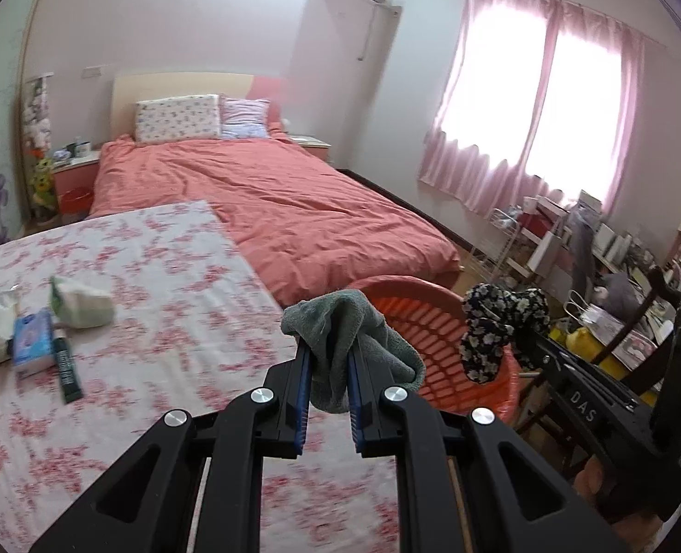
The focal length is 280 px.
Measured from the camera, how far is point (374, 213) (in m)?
1.276

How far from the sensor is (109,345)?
7.97 inches

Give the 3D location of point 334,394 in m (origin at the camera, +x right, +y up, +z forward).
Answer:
(-0.002, -0.048, 0.108)

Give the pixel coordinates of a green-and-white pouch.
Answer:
(80, 302)

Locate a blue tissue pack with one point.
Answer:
[32, 339]

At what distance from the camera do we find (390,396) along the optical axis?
7.5 cm

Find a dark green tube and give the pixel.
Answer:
[67, 369]

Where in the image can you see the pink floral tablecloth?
(170, 293)

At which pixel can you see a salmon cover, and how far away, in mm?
[285, 201], 1192 mm

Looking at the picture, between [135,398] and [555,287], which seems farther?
[555,287]

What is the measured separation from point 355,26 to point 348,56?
14.72 inches

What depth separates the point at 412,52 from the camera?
2218mm

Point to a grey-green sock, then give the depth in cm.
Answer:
(350, 334), 10.4 cm

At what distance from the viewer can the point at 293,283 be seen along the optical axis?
0.756m

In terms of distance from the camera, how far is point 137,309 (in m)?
0.248

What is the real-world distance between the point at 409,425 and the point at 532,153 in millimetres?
2411

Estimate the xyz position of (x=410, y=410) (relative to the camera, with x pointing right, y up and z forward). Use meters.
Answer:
(0.019, -0.036, 0.069)

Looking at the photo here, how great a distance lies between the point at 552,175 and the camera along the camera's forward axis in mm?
1618

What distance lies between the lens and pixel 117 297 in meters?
0.250

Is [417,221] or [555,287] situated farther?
[555,287]

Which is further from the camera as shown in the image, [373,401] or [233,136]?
[233,136]

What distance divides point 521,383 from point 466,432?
1.588 meters

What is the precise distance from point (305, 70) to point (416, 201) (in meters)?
1.722
